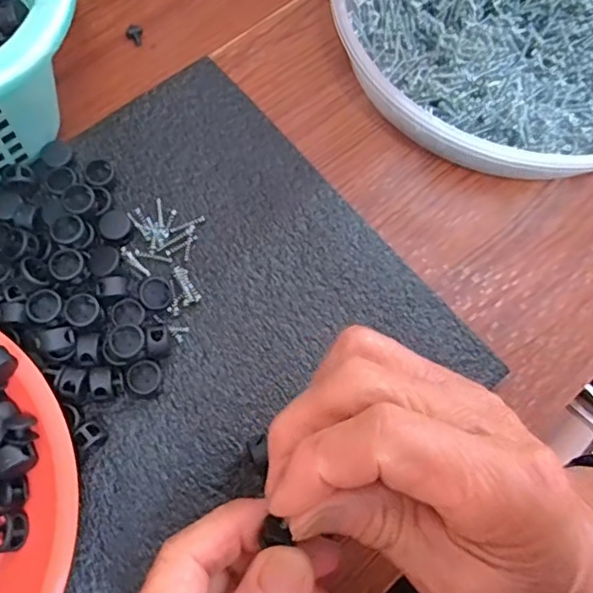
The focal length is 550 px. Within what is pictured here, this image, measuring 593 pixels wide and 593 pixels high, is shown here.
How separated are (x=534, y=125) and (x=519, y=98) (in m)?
0.02

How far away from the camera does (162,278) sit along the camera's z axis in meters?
0.28

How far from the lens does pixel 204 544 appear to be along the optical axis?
0.18 metres

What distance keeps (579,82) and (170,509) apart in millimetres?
333

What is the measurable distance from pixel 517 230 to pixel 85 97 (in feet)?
0.88

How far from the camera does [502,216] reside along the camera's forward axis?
33.5cm

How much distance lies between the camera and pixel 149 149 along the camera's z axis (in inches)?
12.09

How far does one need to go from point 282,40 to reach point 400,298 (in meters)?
0.19

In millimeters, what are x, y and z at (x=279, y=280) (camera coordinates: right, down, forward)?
(-11, -8, 291)

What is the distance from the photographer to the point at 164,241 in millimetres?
285

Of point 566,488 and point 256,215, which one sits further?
point 256,215

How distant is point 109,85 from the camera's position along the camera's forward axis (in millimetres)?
328

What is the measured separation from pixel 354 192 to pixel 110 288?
0.493ft

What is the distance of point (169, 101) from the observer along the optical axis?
31.8cm

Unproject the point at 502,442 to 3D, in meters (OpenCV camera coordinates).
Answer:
(0.057, 0.042, 0.162)

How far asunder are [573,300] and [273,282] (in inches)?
6.73

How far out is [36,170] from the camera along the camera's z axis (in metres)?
0.29

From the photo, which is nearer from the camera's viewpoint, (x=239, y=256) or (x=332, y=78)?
(x=239, y=256)

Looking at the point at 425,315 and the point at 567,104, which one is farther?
the point at 567,104

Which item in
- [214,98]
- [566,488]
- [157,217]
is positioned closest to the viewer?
[566,488]

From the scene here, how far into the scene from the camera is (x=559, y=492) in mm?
154

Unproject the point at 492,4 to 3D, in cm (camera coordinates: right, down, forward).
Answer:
(11.7, -17.7, 34.9)

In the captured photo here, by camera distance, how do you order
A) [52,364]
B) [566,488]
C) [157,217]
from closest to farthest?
[566,488]
[52,364]
[157,217]
